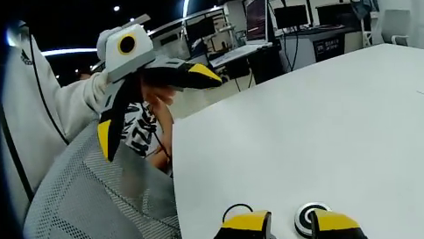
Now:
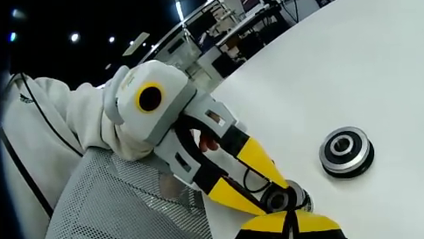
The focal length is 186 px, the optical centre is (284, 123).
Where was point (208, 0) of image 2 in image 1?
[215, 7]
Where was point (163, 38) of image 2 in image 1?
[160, 27]
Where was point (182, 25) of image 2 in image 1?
[182, 22]
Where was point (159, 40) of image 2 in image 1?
[156, 28]
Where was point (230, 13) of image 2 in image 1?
[230, 28]
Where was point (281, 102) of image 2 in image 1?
[265, 156]
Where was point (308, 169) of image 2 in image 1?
[282, 225]
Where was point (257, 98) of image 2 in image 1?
[242, 142]
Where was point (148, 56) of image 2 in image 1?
hidden
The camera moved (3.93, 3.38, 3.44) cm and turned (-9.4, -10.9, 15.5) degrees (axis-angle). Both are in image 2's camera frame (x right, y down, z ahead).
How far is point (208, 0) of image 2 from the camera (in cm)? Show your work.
Same point in image 1: (215, 7)
Lens distortion: too large to triangulate
Estimated depth ~ 419.7 cm
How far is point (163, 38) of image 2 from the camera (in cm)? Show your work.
Same point in image 1: (160, 27)
Lens distortion: too large to triangulate
Estimated depth ~ 427.1 cm
